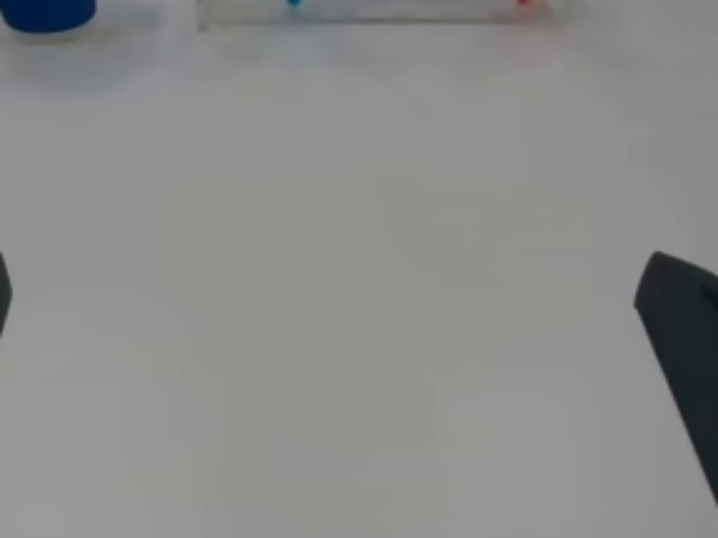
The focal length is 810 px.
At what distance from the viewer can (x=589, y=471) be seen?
276 millimetres

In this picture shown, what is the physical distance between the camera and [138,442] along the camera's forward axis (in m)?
0.268

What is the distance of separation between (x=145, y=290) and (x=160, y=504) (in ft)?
0.339

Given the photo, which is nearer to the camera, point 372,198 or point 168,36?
point 372,198

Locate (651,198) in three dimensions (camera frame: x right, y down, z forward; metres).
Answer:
(0.136, -0.033, 0.399)

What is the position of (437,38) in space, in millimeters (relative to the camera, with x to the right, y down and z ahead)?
(47, -143, 517)

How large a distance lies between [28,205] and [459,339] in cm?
20.6

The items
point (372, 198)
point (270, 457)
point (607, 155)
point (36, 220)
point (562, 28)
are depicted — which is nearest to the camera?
point (270, 457)

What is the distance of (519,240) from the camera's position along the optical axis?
1.208 ft

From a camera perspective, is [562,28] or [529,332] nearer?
[529,332]

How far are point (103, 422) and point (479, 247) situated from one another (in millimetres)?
178

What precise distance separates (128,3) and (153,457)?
1.221 feet

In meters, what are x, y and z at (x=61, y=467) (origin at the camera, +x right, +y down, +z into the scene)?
(-0.100, 0.066, 0.257)

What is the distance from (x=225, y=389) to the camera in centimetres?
28.9

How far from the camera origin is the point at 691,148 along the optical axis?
0.437 metres

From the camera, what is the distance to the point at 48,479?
0.830 feet

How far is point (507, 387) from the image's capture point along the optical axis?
0.302 metres

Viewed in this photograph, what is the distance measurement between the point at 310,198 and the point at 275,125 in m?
0.067

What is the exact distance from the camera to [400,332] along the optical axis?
0.318 metres

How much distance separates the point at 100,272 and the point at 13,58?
21.1 centimetres

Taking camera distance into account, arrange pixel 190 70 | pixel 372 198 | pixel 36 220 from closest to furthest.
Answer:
pixel 36 220 → pixel 372 198 → pixel 190 70

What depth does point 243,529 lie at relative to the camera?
24.7 cm

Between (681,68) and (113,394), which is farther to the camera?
(681,68)
